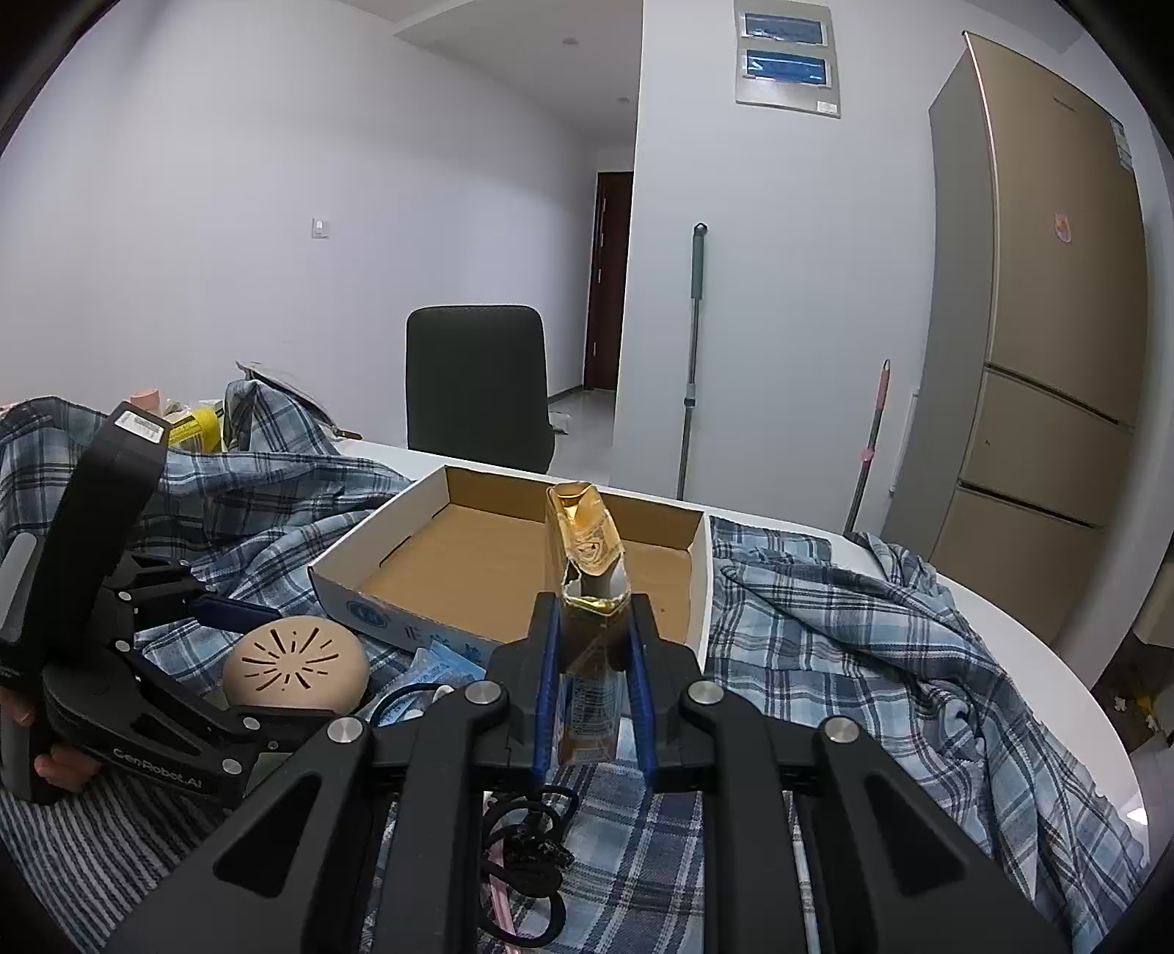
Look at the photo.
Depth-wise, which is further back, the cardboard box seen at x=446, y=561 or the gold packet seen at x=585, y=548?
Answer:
the cardboard box
